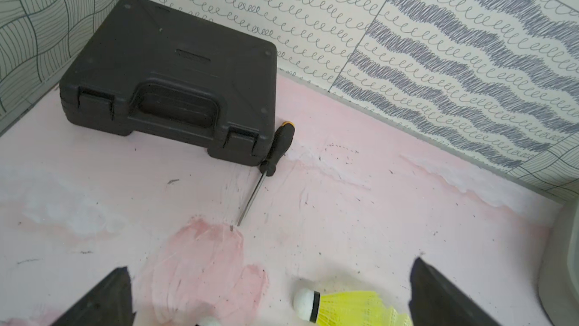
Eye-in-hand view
Tell me which way, left or right, the TCP should go for the black hard case at pixel (168, 74).
left

Camera-to-screwdriver at pixel (283, 139) range (cm)?
39.4

Depth to the black hard case at pixel (168, 74), please. (Unit: cm)
33.6

Work out how far left or right the screwdriver at pixel (283, 139) is from the claw. (Unit: cm) Positive means right.
1.5

